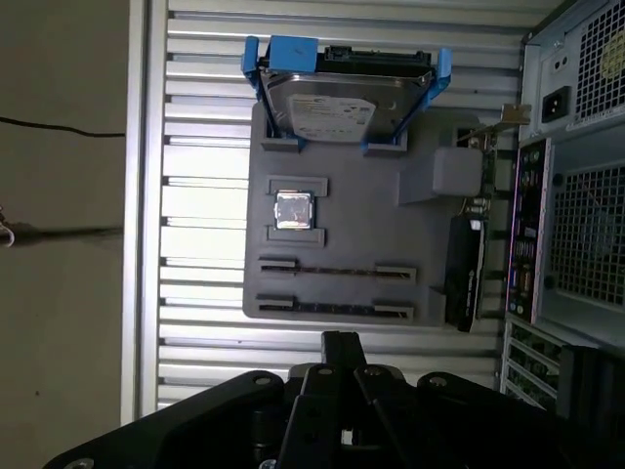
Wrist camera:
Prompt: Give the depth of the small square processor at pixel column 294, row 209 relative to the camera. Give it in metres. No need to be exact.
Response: Its depth is about 0.35m.

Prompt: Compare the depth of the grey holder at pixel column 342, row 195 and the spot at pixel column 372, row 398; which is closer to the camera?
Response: It's the spot at pixel column 372, row 398.

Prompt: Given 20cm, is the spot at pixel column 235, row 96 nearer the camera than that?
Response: nope

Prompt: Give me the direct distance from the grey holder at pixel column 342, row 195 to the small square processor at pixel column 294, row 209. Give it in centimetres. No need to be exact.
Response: I get 5cm.

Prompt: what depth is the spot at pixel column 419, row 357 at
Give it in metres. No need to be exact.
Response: About 0.38m.

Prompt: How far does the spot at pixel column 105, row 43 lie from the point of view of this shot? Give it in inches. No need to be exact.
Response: I'd estimate 44in.

